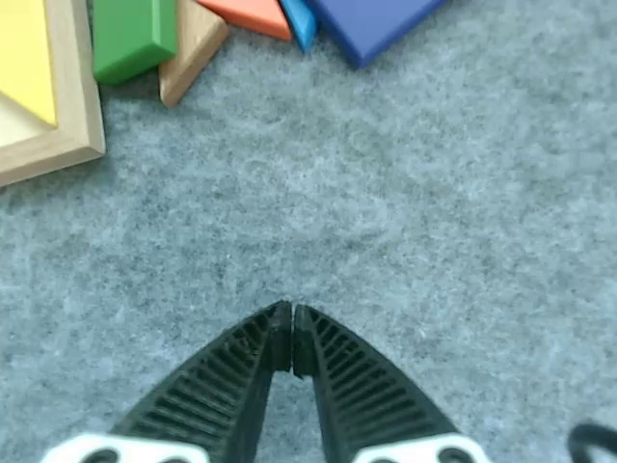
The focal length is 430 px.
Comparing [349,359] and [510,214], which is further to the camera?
[510,214]

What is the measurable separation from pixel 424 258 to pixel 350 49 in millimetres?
72

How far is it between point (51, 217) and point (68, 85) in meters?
0.046

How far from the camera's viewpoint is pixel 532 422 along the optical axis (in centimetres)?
12.7

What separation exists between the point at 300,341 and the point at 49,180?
4.39 inches

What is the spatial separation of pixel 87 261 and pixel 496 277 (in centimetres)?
13.5

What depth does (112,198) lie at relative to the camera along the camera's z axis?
0.499 ft

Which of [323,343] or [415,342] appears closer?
[323,343]

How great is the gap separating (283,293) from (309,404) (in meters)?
0.035

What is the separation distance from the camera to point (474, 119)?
0.143 m

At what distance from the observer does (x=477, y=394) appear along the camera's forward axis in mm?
130

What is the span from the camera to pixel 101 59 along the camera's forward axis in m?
0.149

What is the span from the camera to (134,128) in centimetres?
15.5

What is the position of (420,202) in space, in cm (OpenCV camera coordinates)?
(3.2, -1.0, 14.1)

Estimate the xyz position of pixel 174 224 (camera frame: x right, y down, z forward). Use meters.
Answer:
(-0.050, -0.003, 0.148)

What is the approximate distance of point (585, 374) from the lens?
128 millimetres

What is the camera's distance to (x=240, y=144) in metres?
0.150

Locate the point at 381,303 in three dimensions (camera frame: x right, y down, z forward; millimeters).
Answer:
(19, 23, 137)

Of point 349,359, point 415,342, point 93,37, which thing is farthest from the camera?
point 93,37

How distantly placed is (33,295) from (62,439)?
0.159 ft

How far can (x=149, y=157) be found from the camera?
15.3cm

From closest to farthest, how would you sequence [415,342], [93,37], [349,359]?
1. [349,359]
2. [415,342]
3. [93,37]

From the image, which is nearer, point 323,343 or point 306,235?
point 323,343
